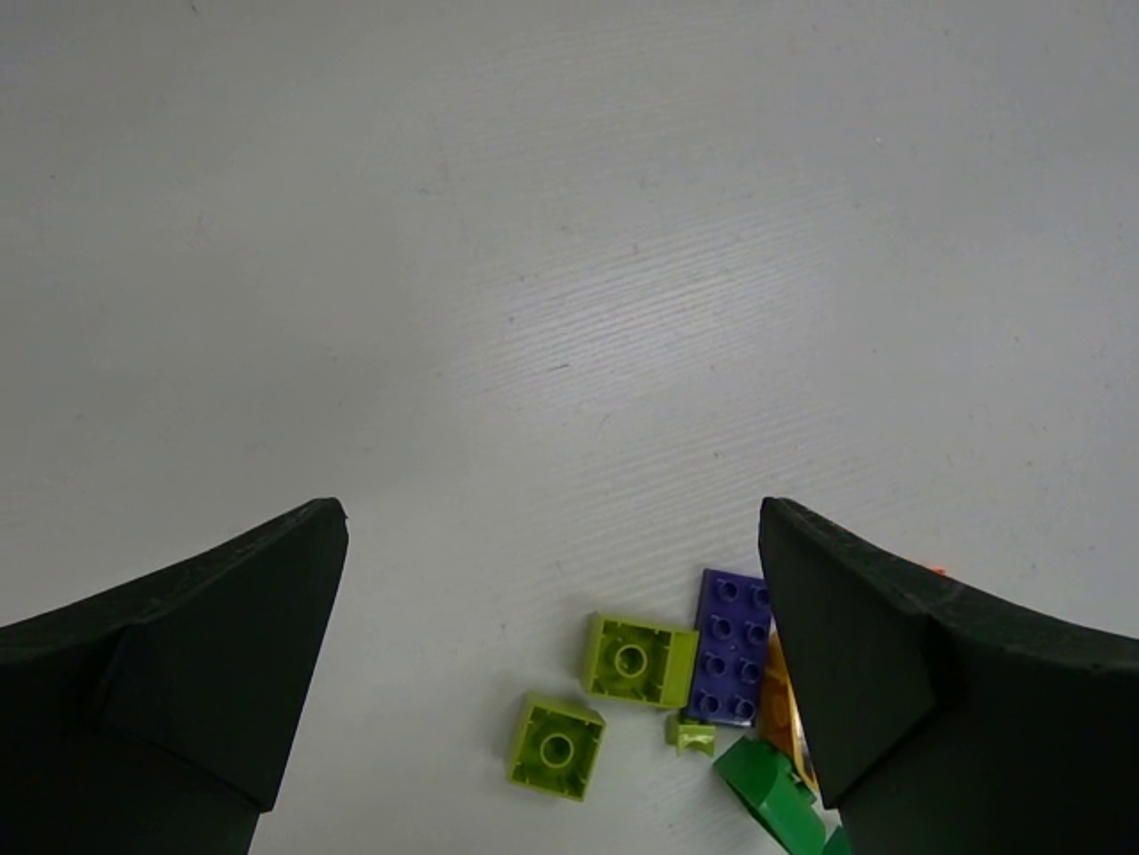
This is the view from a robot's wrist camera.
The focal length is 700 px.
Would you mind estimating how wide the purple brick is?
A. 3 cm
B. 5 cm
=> A. 3 cm
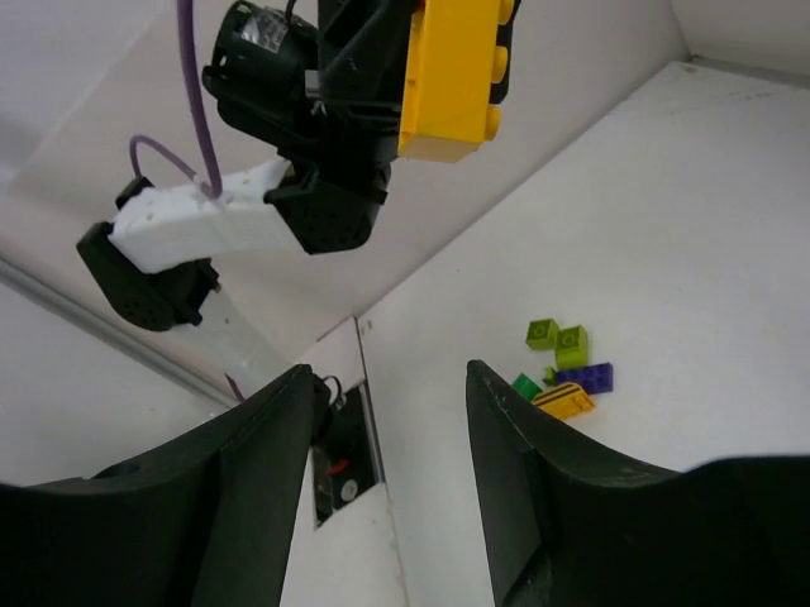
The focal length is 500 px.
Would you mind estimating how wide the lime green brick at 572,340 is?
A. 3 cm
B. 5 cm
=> A. 3 cm
